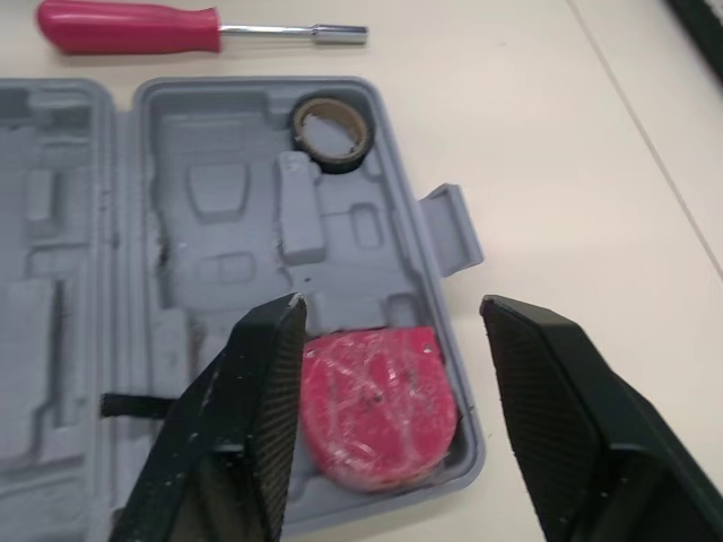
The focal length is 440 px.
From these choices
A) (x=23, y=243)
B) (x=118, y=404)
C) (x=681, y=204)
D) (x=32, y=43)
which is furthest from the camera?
(x=681, y=204)

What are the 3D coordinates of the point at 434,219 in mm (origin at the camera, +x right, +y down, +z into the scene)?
(32, -25, 200)

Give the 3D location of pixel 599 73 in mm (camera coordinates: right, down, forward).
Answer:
(165, -140, 305)

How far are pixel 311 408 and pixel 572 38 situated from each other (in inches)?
12.50

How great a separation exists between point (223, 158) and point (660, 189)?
0.258 metres

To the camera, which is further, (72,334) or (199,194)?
(199,194)

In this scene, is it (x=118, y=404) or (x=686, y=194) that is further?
(x=686, y=194)

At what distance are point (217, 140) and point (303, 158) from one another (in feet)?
0.145

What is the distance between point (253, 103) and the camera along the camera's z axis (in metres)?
0.223

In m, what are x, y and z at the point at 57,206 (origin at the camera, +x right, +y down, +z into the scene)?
(-0.128, -0.028, 0.182)

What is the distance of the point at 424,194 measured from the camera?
0.760 feet

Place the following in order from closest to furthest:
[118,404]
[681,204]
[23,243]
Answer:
[118,404] → [23,243] → [681,204]

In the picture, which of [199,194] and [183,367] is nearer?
[183,367]

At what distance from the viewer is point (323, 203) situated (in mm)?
208

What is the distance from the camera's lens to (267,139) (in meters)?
0.220

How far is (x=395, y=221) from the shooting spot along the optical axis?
0.208 metres

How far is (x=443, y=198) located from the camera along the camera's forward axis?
0.651 feet

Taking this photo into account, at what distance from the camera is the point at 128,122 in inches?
7.79

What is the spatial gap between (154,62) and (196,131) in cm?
5.7

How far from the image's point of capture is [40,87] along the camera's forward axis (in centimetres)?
19.4

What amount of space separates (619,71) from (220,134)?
281 millimetres

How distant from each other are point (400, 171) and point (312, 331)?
3.46 inches

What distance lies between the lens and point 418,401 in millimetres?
165
